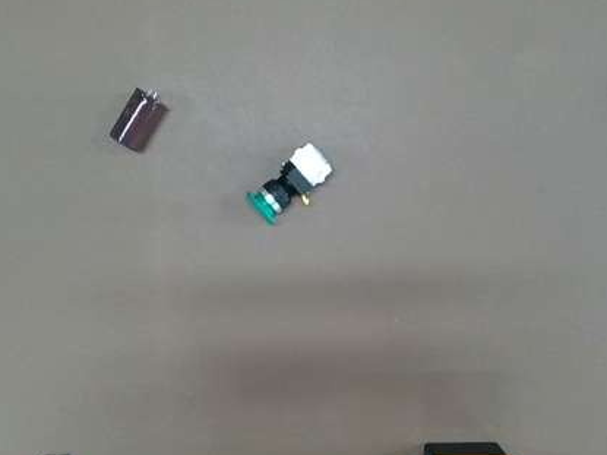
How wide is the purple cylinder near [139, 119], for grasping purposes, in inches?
1.3 inches.
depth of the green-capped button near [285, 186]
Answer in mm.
519 millimeters.
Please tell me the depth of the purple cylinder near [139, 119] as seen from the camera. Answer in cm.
51.3 centimeters.
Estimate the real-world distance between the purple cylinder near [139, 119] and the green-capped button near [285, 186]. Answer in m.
0.146 meters.
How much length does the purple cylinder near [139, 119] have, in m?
0.053 meters.
